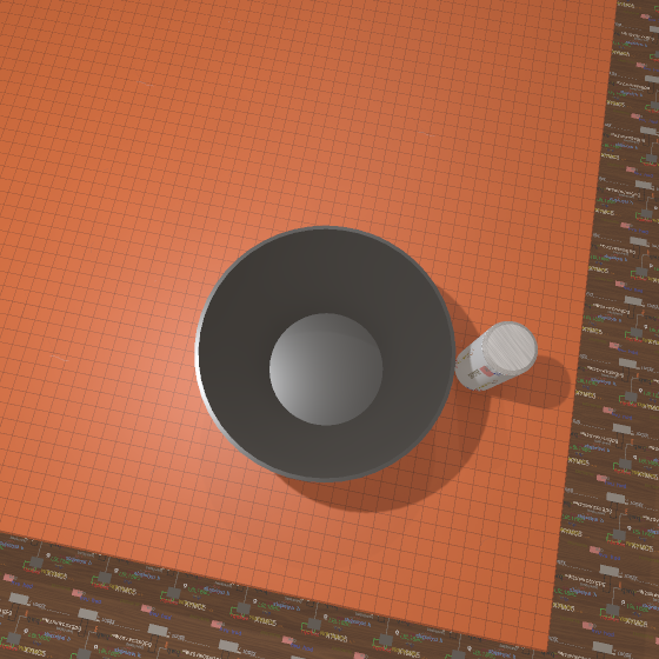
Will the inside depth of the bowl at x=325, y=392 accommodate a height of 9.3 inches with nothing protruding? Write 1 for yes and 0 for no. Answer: 0
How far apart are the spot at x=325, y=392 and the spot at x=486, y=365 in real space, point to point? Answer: 7.8 inches
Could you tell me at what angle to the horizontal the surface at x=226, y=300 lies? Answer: 69 degrees
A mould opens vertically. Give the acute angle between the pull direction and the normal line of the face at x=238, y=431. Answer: 70 degrees
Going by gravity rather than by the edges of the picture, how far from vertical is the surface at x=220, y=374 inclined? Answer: 23 degrees
